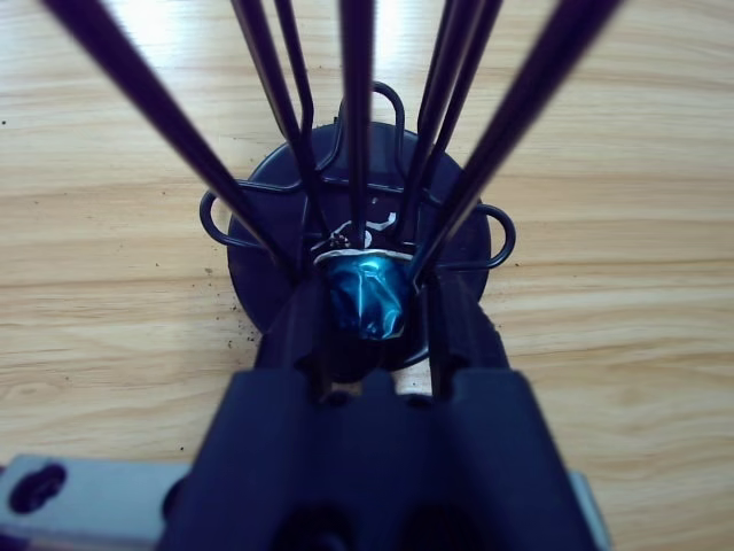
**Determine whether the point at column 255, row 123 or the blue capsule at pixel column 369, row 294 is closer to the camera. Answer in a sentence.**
Of the blue capsule at pixel column 369, row 294 and the point at column 255, row 123, the one nearer the lens is the blue capsule at pixel column 369, row 294.

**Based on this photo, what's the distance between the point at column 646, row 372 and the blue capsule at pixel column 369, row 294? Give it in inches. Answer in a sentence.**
From the point at column 646, row 372 to the blue capsule at pixel column 369, row 294 it is 5.4 in.

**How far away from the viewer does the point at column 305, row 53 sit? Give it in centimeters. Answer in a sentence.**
The distance from the camera to the point at column 305, row 53 is 16.2 cm.

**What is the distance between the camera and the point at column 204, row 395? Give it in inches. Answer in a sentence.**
The point at column 204, row 395 sits 5.4 in from the camera.

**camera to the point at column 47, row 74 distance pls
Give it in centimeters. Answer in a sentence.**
Looking through the camera, the point at column 47, row 74 is about 15.0 cm away.

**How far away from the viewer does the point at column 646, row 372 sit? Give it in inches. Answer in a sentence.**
The z-distance from the camera to the point at column 646, row 372 is 6.1 in.

